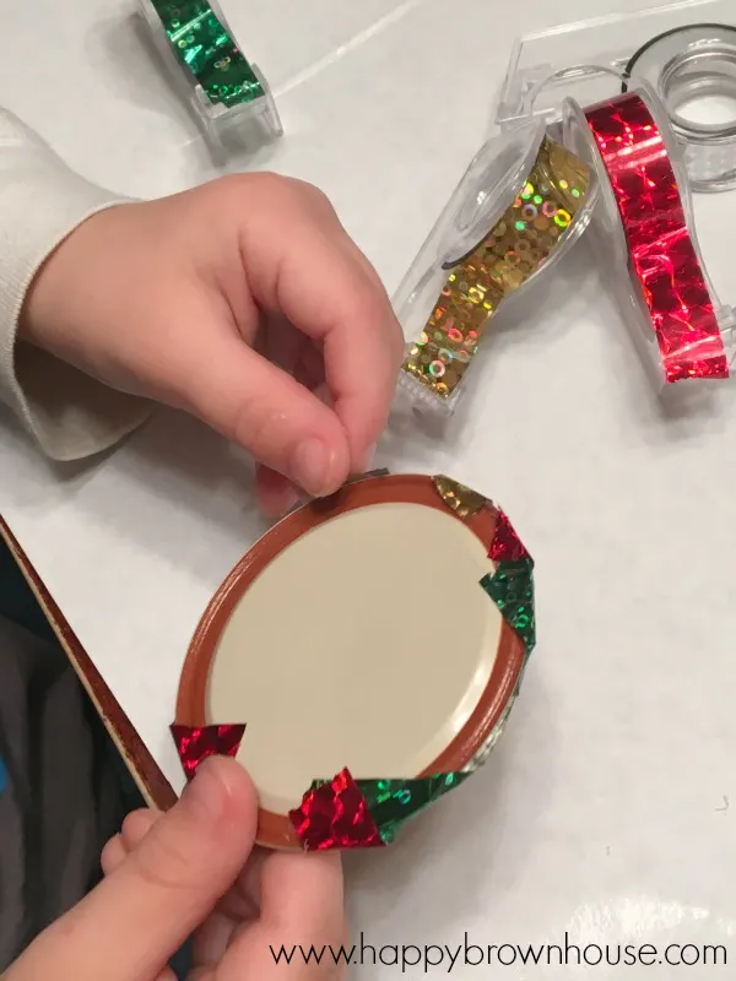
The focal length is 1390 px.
Between the clear plastic tape dispenser at (487, 255) and the green holographic washi tape piece at (404, 798), what's the distance? No need to be exact. Write numbers in words.
one hundred twenty-two millimetres
Figure out the depth difference between the gold holographic washi tape roll at (499, 266) and the closer mason jar lid ornament at (363, 657)
No need to be exact. Write numbers in words.
fifty-six millimetres
Depth reading at the clear plastic tape dispenser at (487, 255)? No need to be exact. Write numbers in words.
two hundred ninety-one millimetres
What's the range from the camera to the surface at (351, 836)? No need to be exact. Write numbers in words.
two hundred twenty-four millimetres
How far does the green holographic washi tape piece at (404, 798) lie from the point of view of this shot? No need to be exact. Write numbers in words.
two hundred twenty-two millimetres
